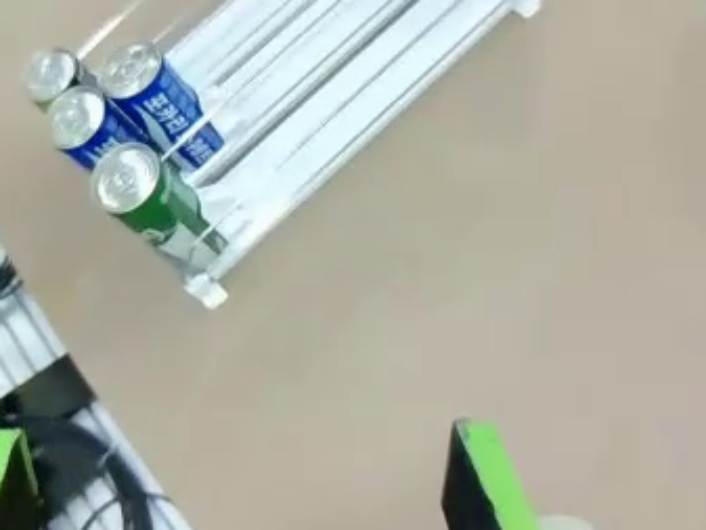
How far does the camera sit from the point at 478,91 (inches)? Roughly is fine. 24 inches
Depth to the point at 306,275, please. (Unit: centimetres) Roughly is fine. 59 centimetres
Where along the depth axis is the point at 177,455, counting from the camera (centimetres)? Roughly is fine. 57 centimetres
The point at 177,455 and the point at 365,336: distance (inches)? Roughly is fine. 7 inches
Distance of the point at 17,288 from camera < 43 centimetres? no
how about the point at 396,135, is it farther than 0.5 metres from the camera yes
